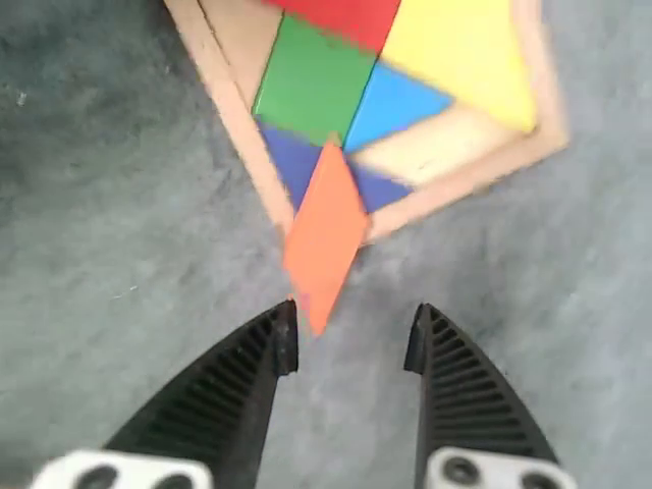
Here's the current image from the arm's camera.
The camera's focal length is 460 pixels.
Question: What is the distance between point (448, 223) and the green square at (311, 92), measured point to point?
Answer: Around 8.0 cm

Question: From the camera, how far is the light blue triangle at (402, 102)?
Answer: Around 17.6 cm

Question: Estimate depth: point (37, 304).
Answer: Around 18.0 cm

